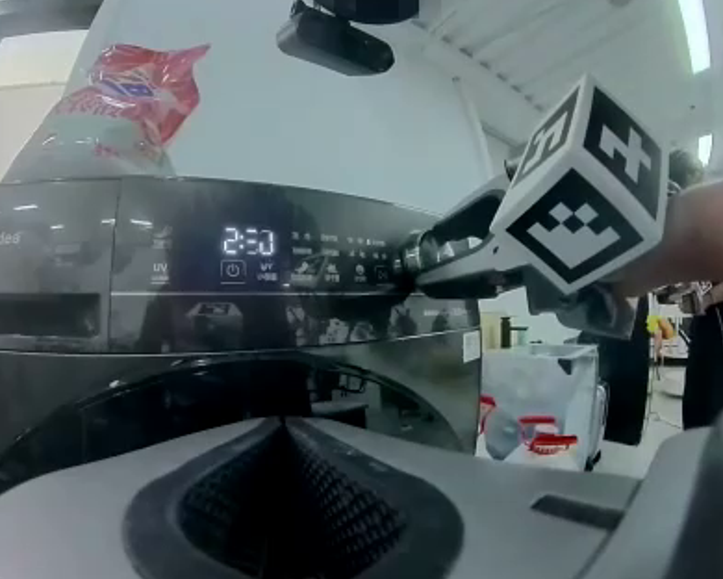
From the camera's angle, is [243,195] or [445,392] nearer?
[243,195]

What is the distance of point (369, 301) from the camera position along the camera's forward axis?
257mm

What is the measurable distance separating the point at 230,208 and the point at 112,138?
0.514 feet

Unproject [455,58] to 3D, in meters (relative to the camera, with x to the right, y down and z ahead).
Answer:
(0.824, -1.717, 1.813)

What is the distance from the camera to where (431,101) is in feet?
5.498

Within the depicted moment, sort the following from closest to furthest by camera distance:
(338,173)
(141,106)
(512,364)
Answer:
(141,106) < (338,173) < (512,364)

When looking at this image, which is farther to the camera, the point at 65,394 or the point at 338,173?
the point at 338,173

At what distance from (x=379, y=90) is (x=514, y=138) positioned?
2.007m

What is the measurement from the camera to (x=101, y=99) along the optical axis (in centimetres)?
16.1

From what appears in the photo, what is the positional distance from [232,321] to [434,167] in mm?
1686

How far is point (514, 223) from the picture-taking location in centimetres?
15.9

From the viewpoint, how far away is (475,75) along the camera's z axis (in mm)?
1977

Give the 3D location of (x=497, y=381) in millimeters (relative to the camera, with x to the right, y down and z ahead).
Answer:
(773, 501, 1544)

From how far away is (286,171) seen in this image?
107.3 centimetres

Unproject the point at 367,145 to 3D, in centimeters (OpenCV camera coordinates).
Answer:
(5.9, -71.3, 132.6)

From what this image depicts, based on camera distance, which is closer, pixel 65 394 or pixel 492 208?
pixel 65 394

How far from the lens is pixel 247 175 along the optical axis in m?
0.981

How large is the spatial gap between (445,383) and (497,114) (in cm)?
299.5

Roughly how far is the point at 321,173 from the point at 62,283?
3.869ft

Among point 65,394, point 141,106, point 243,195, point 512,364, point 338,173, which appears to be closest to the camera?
point 65,394

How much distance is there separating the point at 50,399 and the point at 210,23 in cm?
169.2

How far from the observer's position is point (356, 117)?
4.298 ft

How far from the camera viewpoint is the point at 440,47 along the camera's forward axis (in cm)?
171.7
